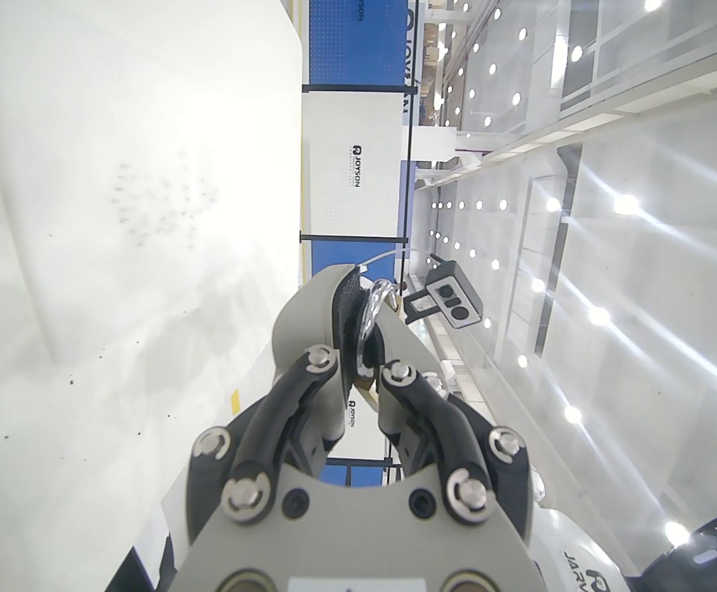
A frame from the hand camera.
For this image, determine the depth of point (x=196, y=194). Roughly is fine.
30 cm

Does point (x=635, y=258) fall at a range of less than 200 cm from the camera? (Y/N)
N

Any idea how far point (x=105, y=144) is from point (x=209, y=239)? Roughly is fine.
15 cm

